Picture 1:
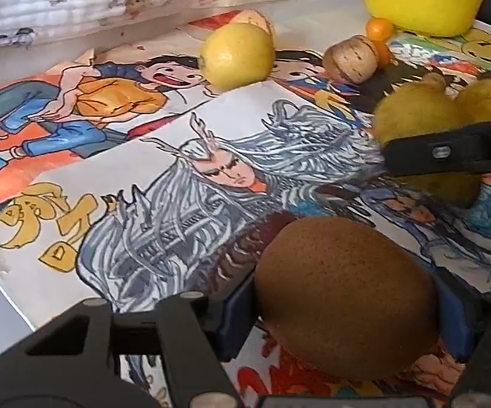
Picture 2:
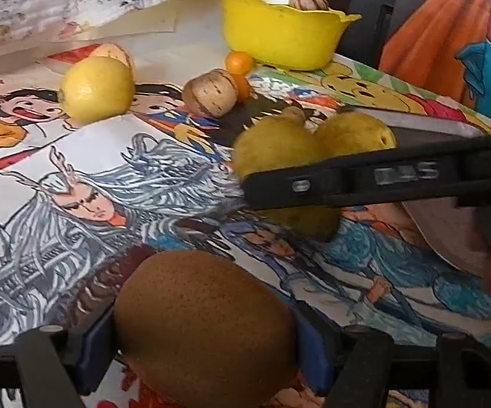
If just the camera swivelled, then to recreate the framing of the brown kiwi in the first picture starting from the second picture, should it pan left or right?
left
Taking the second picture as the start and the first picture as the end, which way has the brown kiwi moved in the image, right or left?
right
